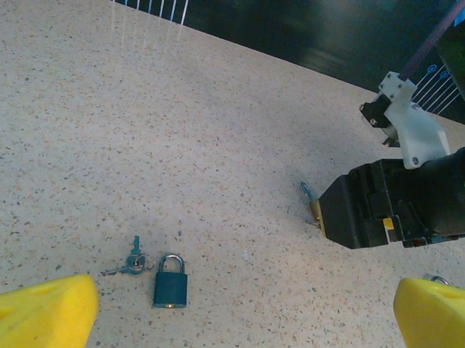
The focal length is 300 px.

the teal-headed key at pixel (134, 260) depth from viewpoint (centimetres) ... 23
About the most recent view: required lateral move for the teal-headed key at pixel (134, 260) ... left
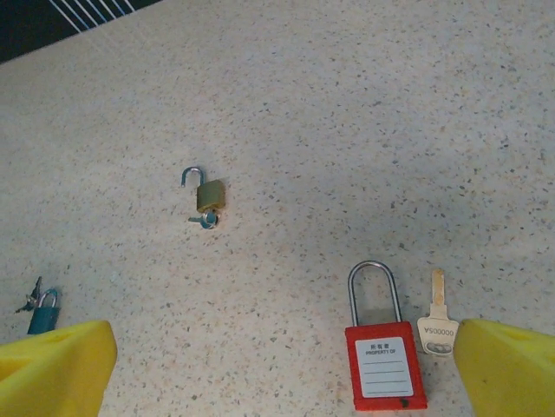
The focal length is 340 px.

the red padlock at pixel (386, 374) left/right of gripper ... right
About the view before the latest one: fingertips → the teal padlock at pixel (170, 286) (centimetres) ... 15
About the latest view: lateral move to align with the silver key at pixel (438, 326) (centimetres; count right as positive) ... +10
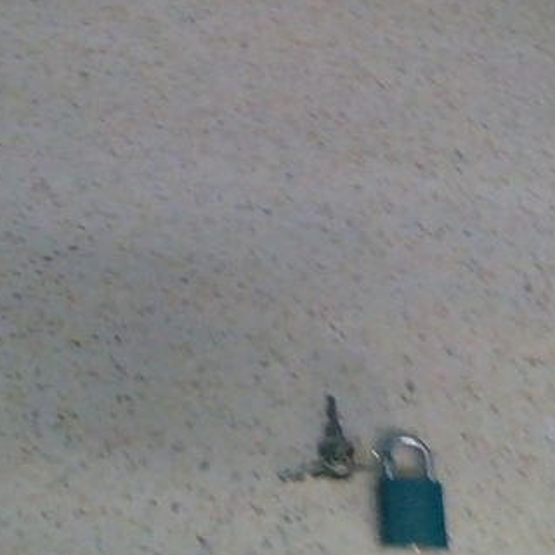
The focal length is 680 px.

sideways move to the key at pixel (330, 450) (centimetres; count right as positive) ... +3
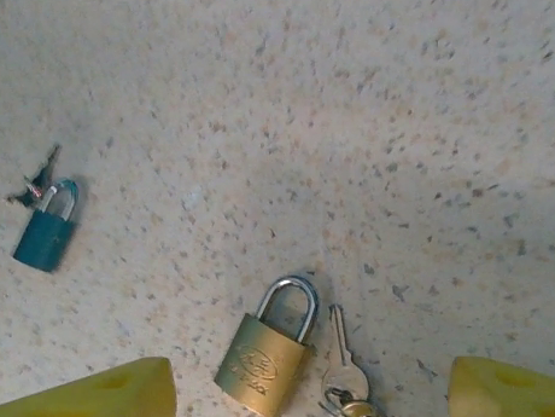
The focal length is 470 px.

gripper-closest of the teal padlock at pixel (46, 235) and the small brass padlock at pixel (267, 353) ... small brass padlock
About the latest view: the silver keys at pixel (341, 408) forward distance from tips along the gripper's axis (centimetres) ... 3
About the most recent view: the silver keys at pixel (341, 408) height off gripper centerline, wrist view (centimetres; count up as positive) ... -4
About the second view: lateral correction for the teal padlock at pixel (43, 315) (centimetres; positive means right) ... -22
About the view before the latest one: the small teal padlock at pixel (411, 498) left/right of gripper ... right
